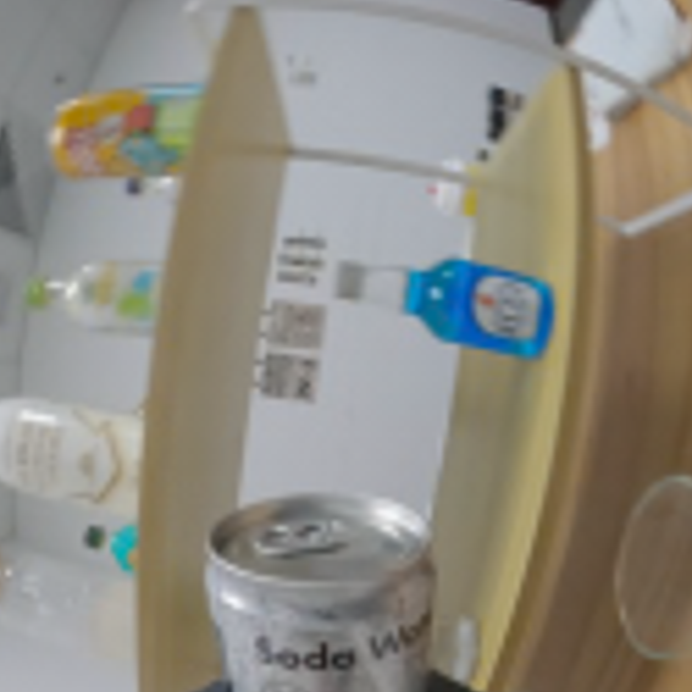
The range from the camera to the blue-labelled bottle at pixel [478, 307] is 205 mm.
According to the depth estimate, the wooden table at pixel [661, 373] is 326 mm from the camera.
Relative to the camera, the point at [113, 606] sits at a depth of 206 mm.
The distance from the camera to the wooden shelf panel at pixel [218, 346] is 254 mm.
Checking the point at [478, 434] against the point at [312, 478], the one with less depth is the point at [478, 434].
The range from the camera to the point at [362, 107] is 2128 mm.
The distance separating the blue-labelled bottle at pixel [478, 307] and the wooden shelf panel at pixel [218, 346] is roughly 135 mm.
